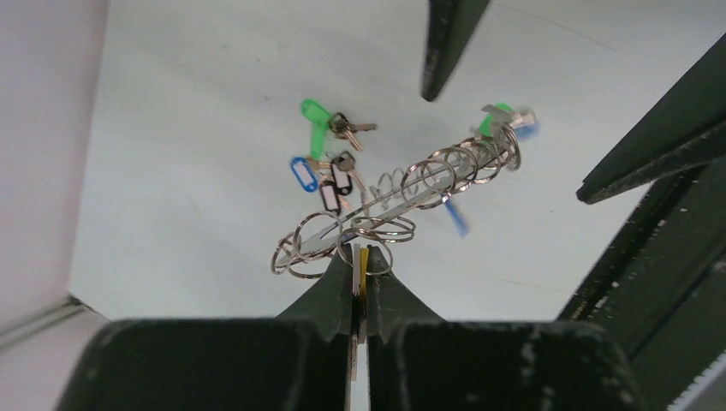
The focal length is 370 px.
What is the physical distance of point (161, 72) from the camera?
1.664 feet

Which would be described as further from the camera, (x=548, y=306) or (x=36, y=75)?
(x=36, y=75)

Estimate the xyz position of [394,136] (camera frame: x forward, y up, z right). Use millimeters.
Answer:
(429, 81, 33)

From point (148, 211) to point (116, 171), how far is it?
0.271 feet

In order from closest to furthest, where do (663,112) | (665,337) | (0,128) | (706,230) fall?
1. (663,112)
2. (706,230)
3. (665,337)
4. (0,128)

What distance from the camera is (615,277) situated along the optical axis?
38.9 centimetres

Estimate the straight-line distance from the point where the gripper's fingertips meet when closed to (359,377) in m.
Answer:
0.049

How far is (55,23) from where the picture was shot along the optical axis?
1.548 feet

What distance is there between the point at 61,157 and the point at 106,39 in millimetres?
193

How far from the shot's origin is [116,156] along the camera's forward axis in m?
0.566

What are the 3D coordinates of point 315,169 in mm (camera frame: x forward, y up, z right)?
(466, 46, -63)

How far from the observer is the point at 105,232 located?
610mm

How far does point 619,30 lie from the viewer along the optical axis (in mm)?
343

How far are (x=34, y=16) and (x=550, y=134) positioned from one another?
624 mm

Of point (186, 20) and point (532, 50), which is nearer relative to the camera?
point (532, 50)

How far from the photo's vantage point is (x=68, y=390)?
0.103 ft

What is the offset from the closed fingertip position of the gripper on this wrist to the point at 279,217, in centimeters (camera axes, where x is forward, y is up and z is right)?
(35.1, 0.4, -11.5)

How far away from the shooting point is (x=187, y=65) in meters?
0.492

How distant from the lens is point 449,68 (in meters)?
0.136

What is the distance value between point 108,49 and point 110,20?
3.8cm

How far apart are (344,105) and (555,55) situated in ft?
0.749

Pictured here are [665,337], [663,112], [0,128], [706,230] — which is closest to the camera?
[663,112]

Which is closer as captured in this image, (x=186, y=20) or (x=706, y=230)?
(x=706, y=230)

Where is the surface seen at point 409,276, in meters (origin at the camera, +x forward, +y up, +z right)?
(0.461, -0.089, 0.055)

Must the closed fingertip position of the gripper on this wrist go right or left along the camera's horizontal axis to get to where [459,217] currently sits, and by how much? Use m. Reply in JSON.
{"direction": "right", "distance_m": 0.110}

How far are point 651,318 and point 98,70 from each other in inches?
30.89

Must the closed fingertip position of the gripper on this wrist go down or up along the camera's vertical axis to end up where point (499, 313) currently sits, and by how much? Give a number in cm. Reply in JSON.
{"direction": "down", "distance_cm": 10.9}
